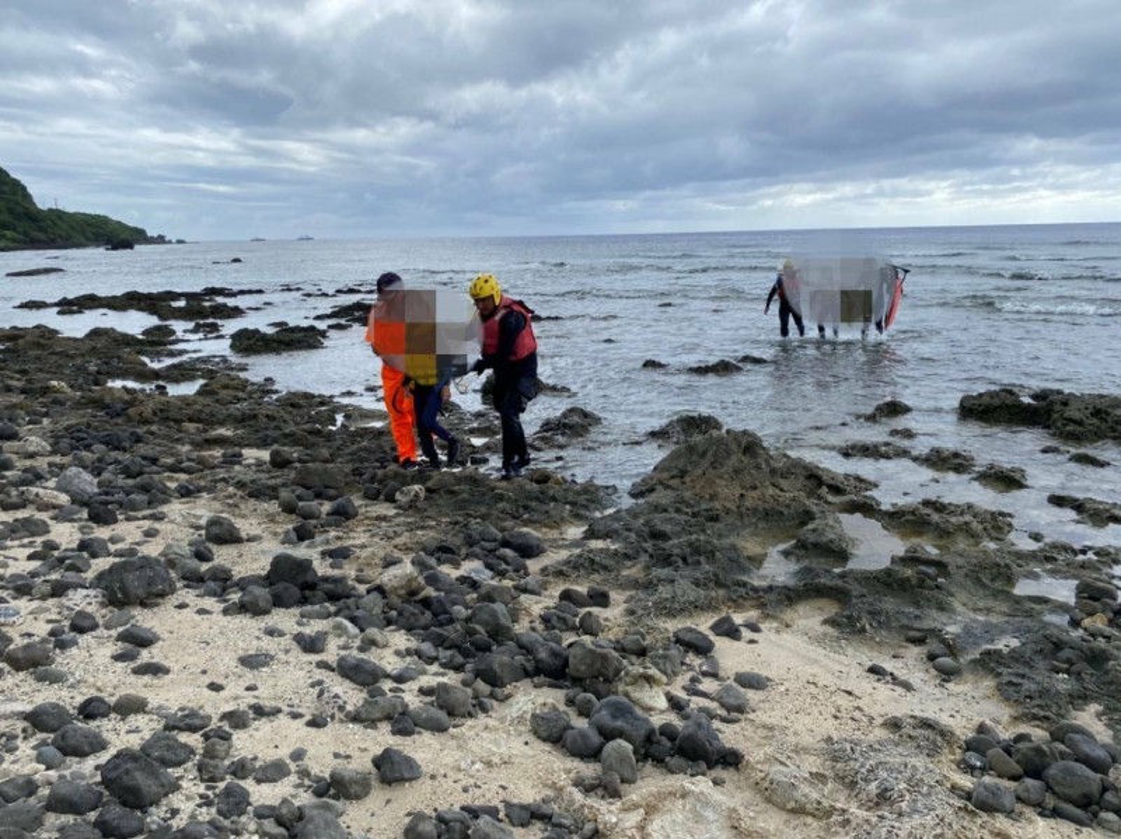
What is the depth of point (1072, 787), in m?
3.93
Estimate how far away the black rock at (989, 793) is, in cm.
380.9
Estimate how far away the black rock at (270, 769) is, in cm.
364.5
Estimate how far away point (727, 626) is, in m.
5.61
